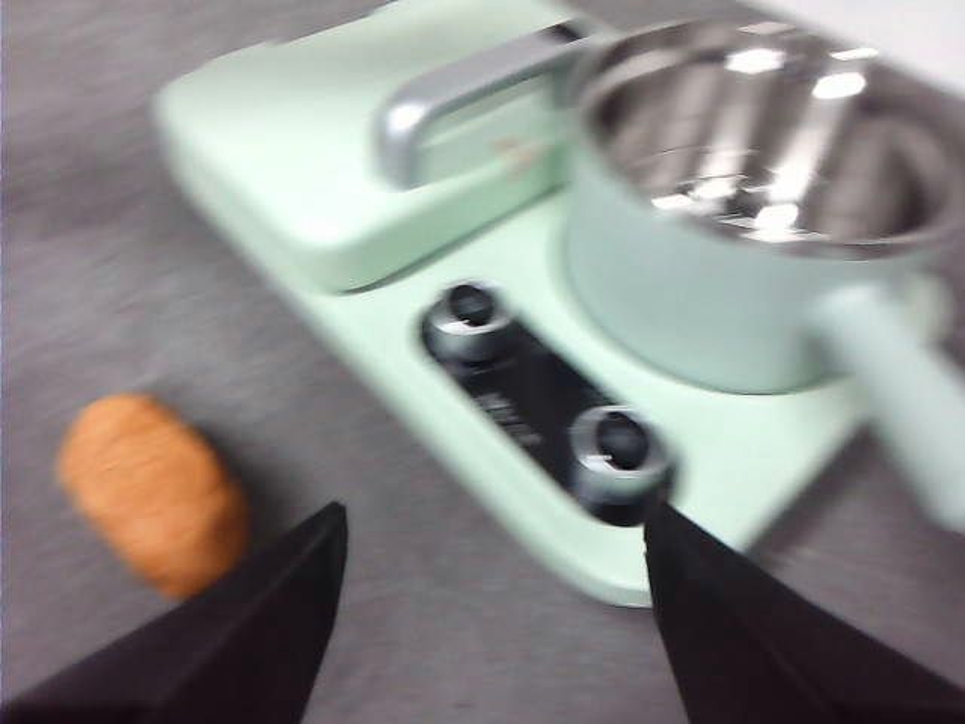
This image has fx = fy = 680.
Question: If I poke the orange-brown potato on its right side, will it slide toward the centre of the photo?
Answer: No

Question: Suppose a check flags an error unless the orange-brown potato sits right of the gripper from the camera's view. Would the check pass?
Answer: No

